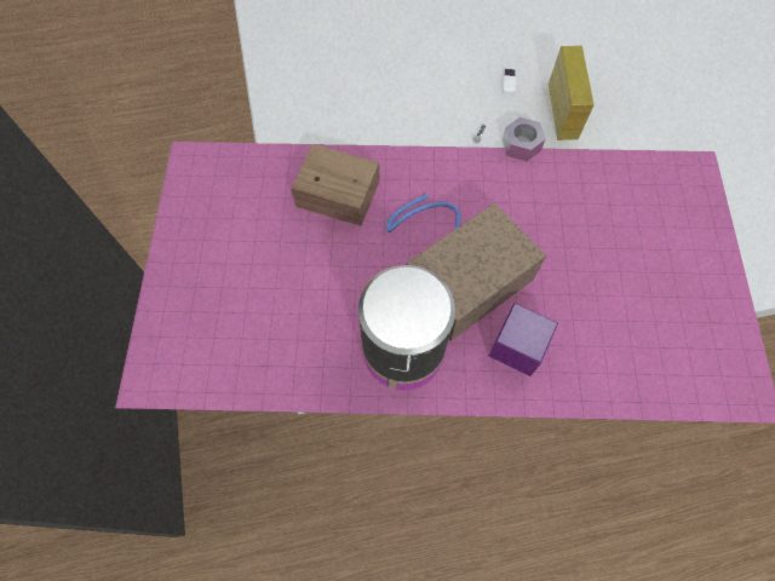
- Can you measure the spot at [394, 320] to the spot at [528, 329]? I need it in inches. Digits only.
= 5.4
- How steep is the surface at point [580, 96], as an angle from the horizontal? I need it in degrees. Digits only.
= 0
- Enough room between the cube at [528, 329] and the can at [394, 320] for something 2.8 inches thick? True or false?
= false
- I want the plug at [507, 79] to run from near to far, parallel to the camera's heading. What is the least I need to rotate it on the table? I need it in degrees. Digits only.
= 7
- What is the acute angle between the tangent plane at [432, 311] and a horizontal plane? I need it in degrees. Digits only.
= 0
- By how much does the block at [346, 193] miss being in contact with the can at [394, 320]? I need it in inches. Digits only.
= 4.1
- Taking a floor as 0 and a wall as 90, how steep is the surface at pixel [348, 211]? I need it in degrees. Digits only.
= 89
